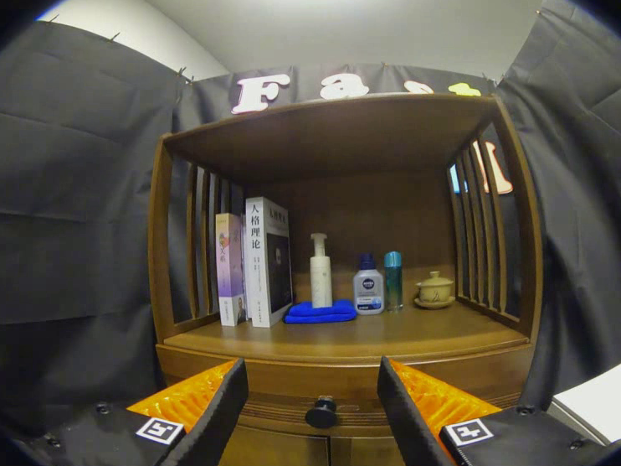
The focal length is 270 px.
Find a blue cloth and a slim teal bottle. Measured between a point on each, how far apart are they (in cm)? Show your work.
Blue cloth: pixel (304, 313), depth ≈ 50.5 cm
Slim teal bottle: pixel (393, 261), depth ≈ 54.9 cm
Gap in the image plane ≈ 21.2 cm
Depth gap = 54.9 − 50.5 = 4.4 cm
Straight-line distance = √(gap in the image plane² + depth gap²) = √(21.2² + 4.4²) = 21.7 cm
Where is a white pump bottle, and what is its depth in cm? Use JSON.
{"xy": [319, 261], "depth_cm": 56.8}
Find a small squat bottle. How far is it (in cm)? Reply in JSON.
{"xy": [367, 282], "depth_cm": 54.2}
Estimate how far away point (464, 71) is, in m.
1.597
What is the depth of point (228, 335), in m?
0.420
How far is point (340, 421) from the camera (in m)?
0.287
